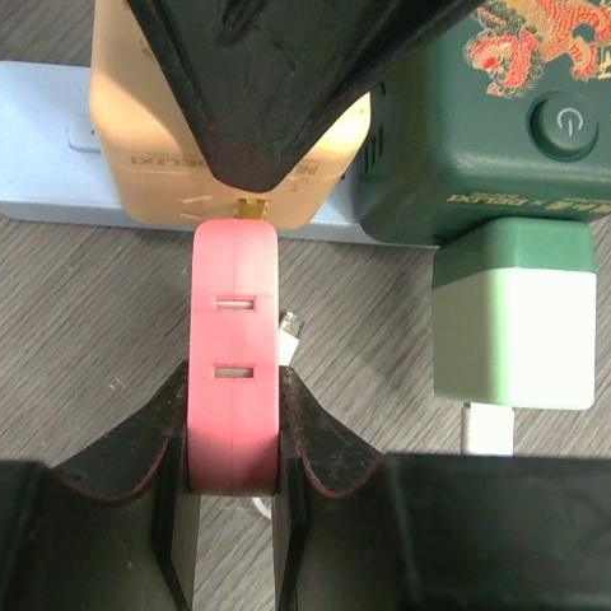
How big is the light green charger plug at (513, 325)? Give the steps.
Real size ≈ 4.4 cm
Edges: (513, 218), (513, 406)
Size in pixels = 406 - 218 = 188 px
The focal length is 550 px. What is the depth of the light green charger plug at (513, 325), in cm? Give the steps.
Depth = focal length × real size / size in pixels = 550 × 4.4 / 188 = 12.9 cm
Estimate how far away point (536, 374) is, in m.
0.127
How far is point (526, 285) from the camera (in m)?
0.128
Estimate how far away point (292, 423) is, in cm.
9.9
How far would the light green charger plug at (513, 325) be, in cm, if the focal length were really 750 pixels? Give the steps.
Depth = focal length × real size / size in pixels = 750 × 4.4 / 188 = 17.6 cm
